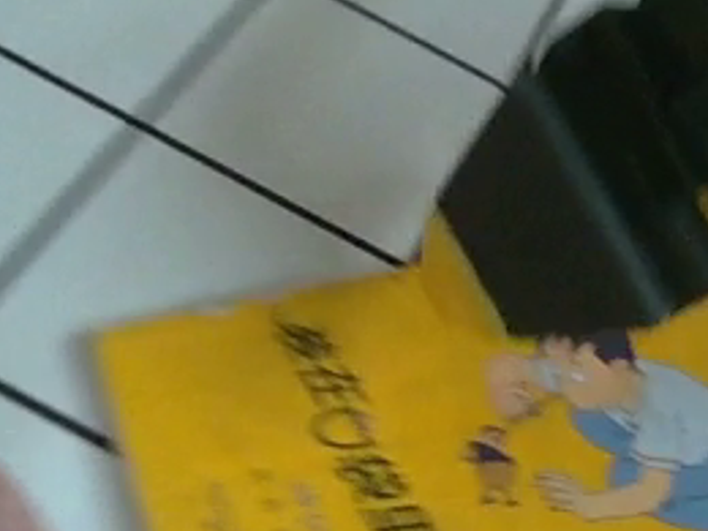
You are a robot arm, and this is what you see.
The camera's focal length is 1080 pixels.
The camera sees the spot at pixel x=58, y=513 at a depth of 27.9 cm.
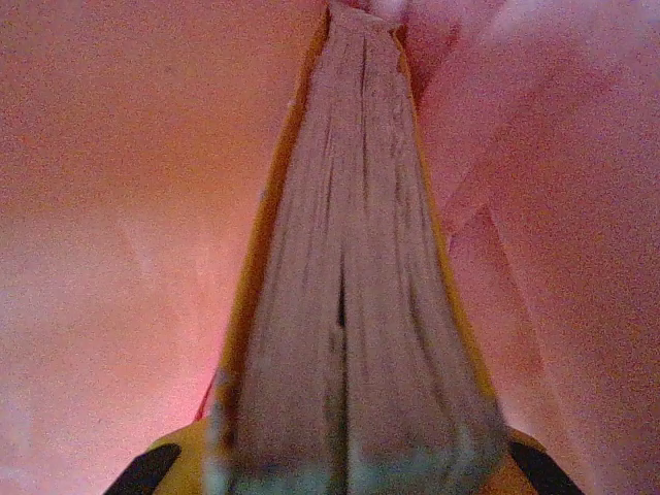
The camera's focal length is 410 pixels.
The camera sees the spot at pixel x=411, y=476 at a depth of 5.8 cm.
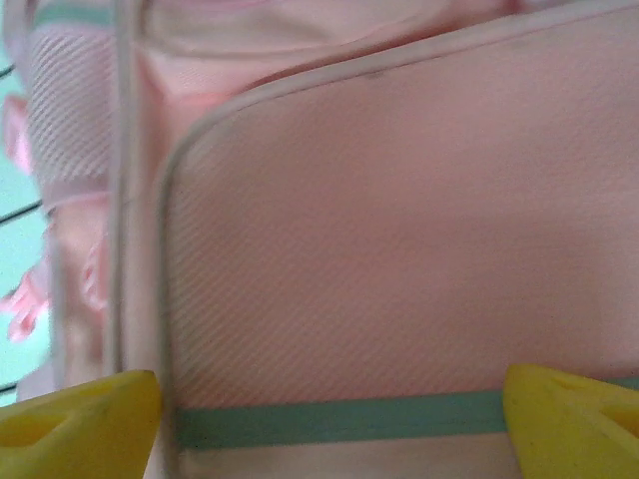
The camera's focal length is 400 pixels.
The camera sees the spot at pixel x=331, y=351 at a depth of 10.0 cm.
